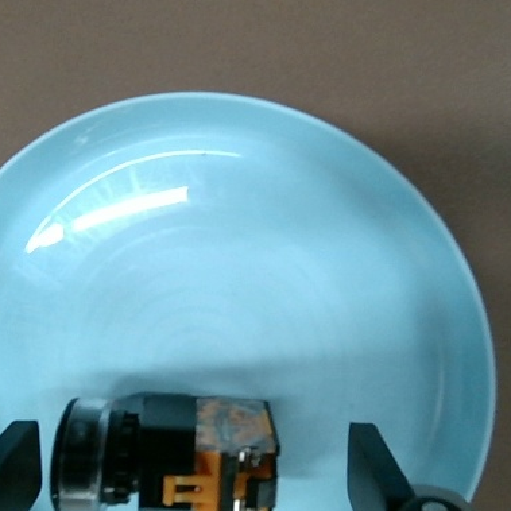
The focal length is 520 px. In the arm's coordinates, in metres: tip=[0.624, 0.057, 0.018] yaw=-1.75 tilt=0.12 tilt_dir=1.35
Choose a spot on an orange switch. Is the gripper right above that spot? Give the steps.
Orange switch: pixel (182, 465)
Where the gripper would land: (193, 451)
Error right in the image: about -0.001 m
Error up in the image: about 0.002 m
Image right, in the arm's axes = (cos(yaw), sin(yaw)) = (cos(-1.75), sin(-1.75)) = (-0.178, -0.984)
Image up, in the arm's axes = (-sin(yaw), cos(yaw)) = (0.984, -0.178)
Move = error right * image right + error up * image up = -0.001 * (-0.178, -0.984) + 0.002 * (0.984, -0.178) = (0.002, 0.001) m
New position = tip + move = (0.624, 0.057) + (0.002, 0.001) = (0.626, 0.058) m
Distance to move = sqrt(0.002^2 + 0.001^2) = 0.002 m
Lined up (within 0.02 m)? 0.002 < 0.02, so yes
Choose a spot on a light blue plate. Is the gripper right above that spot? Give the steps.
Light blue plate: pixel (196, 223)
Where the gripper would land: (193, 451)
Error right in the image: about -0.001 m
Error up in the image: about 0.071 m
Image right, in the arm's axes = (cos(yaw), sin(yaw)) = (cos(-1.75), sin(-1.75)) = (-0.178, -0.984)
Image up, in the arm's axes = (-sin(yaw), cos(yaw)) = (0.984, -0.178)
Move = error right * image right + error up * image up = -0.001 * (-0.178, -0.984) + 0.071 * (0.984, -0.178) = (0.070, -0.012) m
New position = tip + move = (0.624, 0.057) + (0.070, -0.012) = (0.694, 0.045) m
Distance to move = sqrt(0.070^2 + (-0.012)^2) = 0.071 m
Lined up (within 0.02 m)? 0.071 >= 0.02, so no
